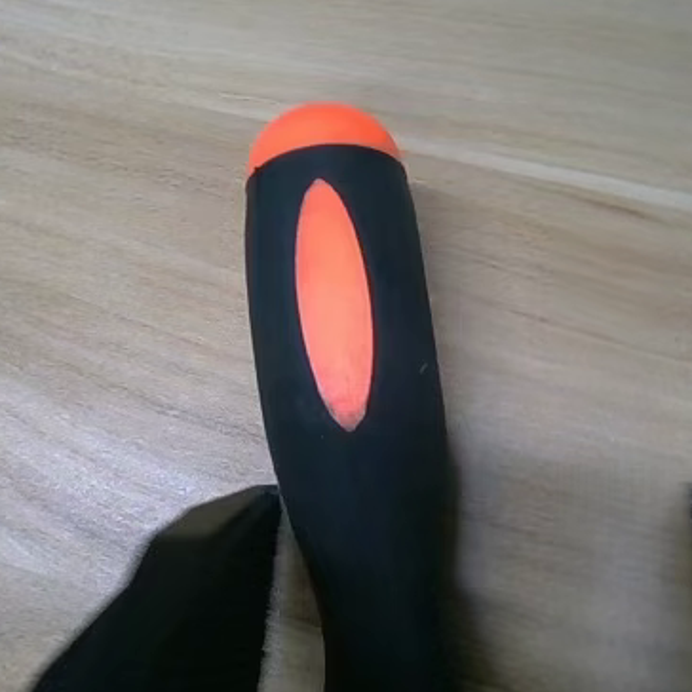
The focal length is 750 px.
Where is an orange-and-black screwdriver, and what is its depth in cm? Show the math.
Position in the image: (346, 455)
Endpoints: (287, 508), (447, 485)
Span in pixels = sqrt((447 - 287)^2 + (508 - 485)^2) = 162 px
Physical span ≈ 2.1 cm
Depth = focal length * physical span / span in pixels = 750 * 2.1 / 162 = 9.7 cm
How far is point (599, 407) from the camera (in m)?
0.11
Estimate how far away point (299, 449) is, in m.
0.09
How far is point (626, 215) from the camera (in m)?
0.12
